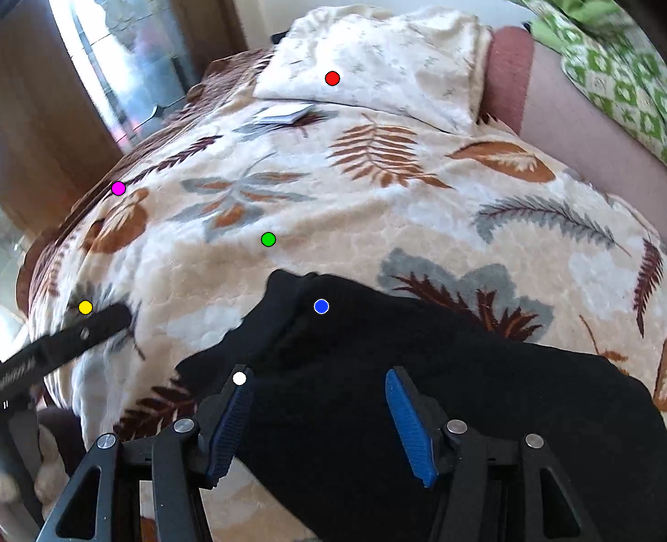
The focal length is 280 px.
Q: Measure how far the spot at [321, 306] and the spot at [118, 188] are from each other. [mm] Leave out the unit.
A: 421
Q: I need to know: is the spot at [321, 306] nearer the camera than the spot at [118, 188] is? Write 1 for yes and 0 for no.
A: 1
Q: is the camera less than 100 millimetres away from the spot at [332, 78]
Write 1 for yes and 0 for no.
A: 0
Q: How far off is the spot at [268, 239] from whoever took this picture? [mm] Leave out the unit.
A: 230
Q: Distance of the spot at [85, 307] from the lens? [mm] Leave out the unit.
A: 216
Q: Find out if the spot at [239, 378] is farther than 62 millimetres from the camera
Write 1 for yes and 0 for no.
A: 1
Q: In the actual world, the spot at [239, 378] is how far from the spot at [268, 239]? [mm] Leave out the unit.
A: 150
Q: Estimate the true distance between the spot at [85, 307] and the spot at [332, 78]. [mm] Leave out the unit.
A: 463
